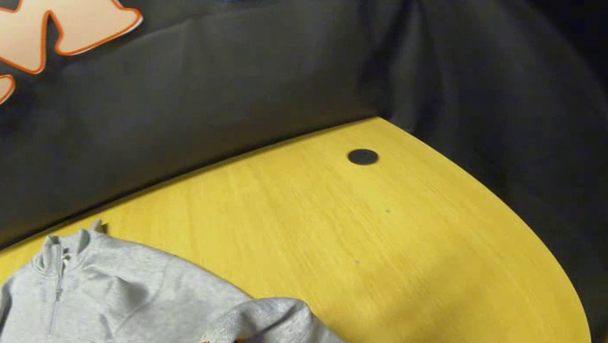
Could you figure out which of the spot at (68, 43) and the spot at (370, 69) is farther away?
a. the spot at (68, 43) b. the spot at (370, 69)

b

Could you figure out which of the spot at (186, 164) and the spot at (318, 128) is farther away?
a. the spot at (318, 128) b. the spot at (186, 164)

a

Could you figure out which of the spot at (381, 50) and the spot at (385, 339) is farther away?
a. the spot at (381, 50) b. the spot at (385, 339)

a

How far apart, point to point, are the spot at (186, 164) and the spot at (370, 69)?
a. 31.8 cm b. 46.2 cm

b

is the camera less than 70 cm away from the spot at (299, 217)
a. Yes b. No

a

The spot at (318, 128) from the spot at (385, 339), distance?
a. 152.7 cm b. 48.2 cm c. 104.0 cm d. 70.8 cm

b

